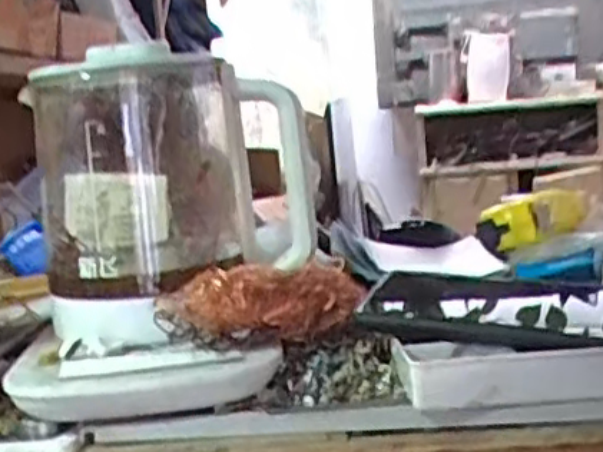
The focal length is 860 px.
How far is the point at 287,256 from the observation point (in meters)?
0.589

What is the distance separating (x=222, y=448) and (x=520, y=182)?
6.994 feet

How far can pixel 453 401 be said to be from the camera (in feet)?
1.496

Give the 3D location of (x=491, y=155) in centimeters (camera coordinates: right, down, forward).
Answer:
(50.9, -18.9, 229.2)

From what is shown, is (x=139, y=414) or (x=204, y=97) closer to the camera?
(x=139, y=414)

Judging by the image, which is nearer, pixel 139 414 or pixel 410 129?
pixel 139 414

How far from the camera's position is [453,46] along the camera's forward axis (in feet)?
7.077

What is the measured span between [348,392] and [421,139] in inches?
75.74

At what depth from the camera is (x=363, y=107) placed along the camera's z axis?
2.560 m

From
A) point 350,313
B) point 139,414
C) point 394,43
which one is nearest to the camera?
point 139,414

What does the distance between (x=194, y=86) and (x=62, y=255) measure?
0.146 meters

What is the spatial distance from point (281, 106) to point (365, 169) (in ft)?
6.930

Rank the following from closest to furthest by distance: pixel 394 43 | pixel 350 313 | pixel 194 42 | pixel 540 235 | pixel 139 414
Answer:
pixel 139 414 < pixel 350 313 < pixel 540 235 < pixel 194 42 < pixel 394 43

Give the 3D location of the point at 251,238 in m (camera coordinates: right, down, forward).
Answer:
(-0.035, 0.009, 0.600)

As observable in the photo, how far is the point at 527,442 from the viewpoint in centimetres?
44.8

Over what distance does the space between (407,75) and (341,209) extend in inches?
16.12

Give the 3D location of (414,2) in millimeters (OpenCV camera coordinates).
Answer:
(268, -532, 2033)

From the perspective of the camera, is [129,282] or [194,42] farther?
[194,42]

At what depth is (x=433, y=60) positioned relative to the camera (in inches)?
87.21

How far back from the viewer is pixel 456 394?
456 millimetres

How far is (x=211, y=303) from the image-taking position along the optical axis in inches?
19.74

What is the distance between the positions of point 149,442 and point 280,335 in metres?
0.103

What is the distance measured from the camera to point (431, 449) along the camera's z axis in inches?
17.77
